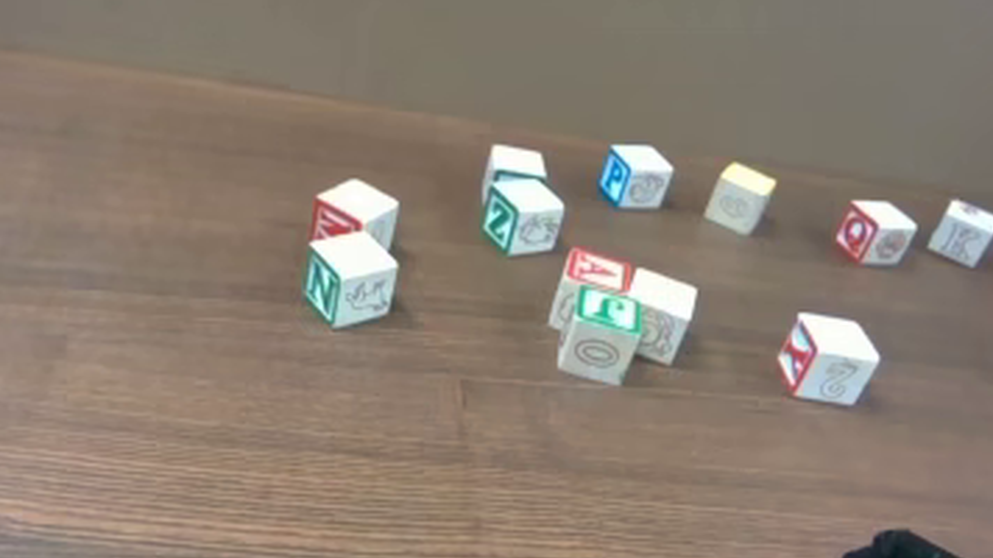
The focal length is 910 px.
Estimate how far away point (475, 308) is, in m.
0.438
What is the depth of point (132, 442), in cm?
32.7
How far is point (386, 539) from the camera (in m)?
0.313
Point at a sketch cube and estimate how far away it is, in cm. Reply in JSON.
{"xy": [352, 269], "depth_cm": 39.4}
